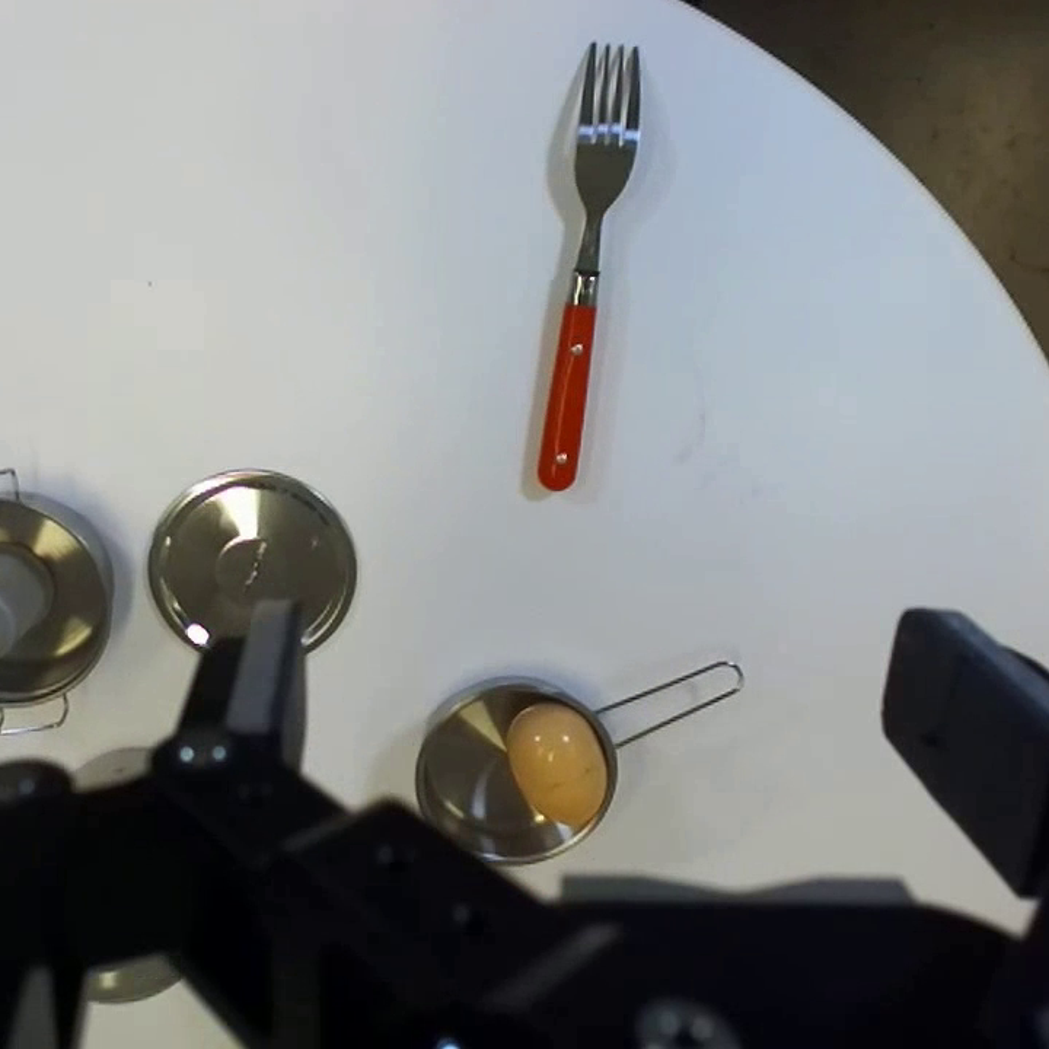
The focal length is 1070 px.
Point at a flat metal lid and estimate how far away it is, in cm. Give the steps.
Location: (252, 525)
Edge pixels: (147, 559), (356, 562)
Size in pixels = √((356 − 147)² + (562 − 559)²) = 209 px
Actual size ≈ 9.9 cm
Depth = focal length × actual size ÷ size in pixels = 1070 × 9.9 ÷ 209 = 50.7 cm
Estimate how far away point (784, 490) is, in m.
0.509
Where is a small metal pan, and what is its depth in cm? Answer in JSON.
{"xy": [465, 771], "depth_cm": 52.6}
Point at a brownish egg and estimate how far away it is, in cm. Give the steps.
Location: (558, 767)
Edge pixels: (530, 705), (589, 824)
Size in pixels = √((589 − 530)² + (824 − 705)²) = 133 px
Actual size ≈ 6.2 cm
Depth = focal length × actual size ÷ size in pixels = 1070 × 6.2 ÷ 133 = 49.9 cm
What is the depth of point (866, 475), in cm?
50.9
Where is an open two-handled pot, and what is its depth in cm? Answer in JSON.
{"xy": [63, 547], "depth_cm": 49.0}
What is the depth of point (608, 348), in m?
0.490
